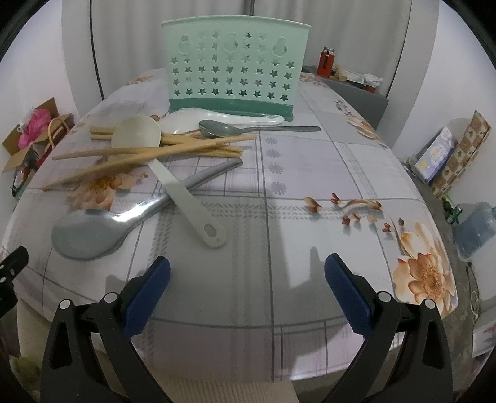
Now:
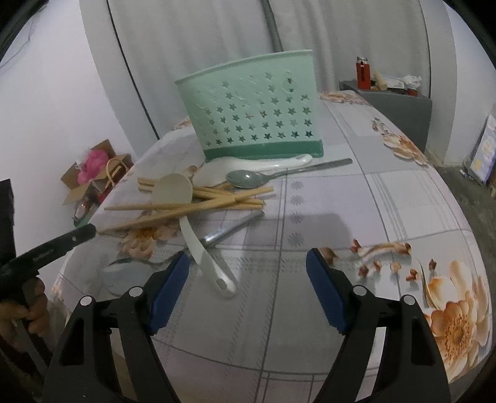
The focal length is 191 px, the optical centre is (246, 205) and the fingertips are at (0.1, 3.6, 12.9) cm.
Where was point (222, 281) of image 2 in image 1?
[211, 227]
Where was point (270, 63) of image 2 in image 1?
[267, 26]
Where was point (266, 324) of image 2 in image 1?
[265, 270]
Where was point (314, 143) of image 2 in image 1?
[287, 107]
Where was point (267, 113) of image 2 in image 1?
[249, 71]
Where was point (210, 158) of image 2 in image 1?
[175, 108]
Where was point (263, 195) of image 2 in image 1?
[239, 144]
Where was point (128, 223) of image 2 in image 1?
[80, 172]
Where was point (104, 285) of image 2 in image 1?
[55, 245]
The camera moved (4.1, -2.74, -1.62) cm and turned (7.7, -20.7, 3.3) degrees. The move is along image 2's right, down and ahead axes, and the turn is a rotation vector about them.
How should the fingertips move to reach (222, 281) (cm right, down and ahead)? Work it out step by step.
In image 1: (211, 227)
Lens distortion: small
Corrected for the turn = (211, 227) rotated by (-7.7, 20.7, -3.3) degrees = (283, 254)
Parallax in x = 283 - 222 = 61 px
Pixels from centre = 283 - 246 = 37 px
Depth = (focal length * move right - pixels from centre * move ahead) / parallax = (191 * 4.1 - 37 * (-1.62)) / 61 = (783.1 - (-59.94)) / 61 = 843.04 / 61 = 13.8 cm
Right of the camera ~ -1.8 cm
Down from the camera ~ 5.9 cm
Offset = (right, down, depth) - fingertips = (-1.8, 5.9, 13.8) - (0.1, 3.6, 12.9) = (-1.9, 2.3, 0.9) cm
Between the fingers? no
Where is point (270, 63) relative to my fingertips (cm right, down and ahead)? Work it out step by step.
In image 1: (267, 26)
Lens distortion: significant, but it mostly cancels in the depth
Corrected for the turn = (267, 26) rotated by (-7.7, 20.7, -3.3) degrees = (326, 52)
Parallax in x = 326 - 270 = 56 px
Pixels from centre = 326 - 246 = 80 px
Depth = (focal length * move right - pixels from centre * move ahead) / parallax = (191 * 4.1 - 80 * (-1.62)) / 56 = (783.1 - (-129.6)) / 56 = 912.7 / 56 = 16.3 cm
Right of the camera ~ 2.6 cm
Down from the camera ~ -15.3 cm
Offset = (right, down, depth) - fingertips = (2.6, -15.3, 16.3) - (0.1, 3.6, 12.9) = (2.5, -18.9, 3.4) cm
Between the fingers? no
